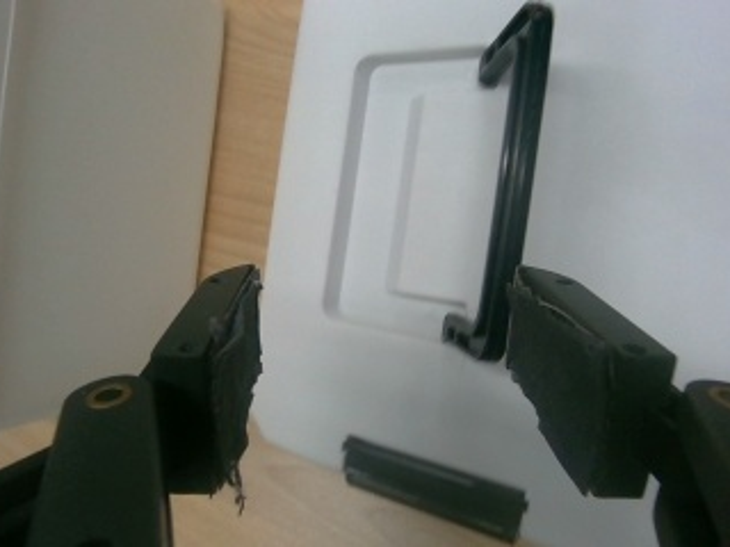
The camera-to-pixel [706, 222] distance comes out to 157 mm.
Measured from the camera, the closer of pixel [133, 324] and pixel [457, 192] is pixel [457, 192].
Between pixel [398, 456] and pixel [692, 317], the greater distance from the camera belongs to pixel [398, 456].
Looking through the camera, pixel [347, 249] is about 211 mm away.
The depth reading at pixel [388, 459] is 192 mm.
